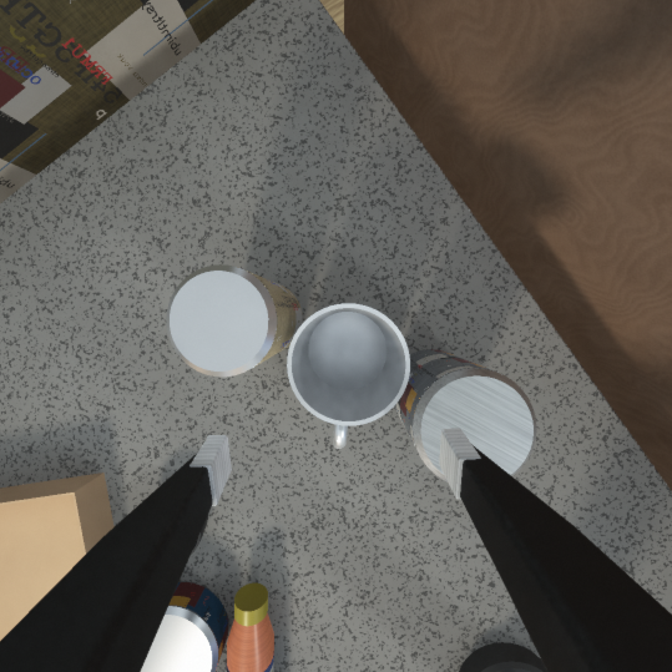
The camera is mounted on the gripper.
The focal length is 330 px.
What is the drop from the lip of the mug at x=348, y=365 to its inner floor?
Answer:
0.08 m.
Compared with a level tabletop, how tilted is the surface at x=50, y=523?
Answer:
0 deg.
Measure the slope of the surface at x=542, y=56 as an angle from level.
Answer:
90 deg.
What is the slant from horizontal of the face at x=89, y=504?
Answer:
90 deg.
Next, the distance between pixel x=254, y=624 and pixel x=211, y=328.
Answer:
0.28 m.
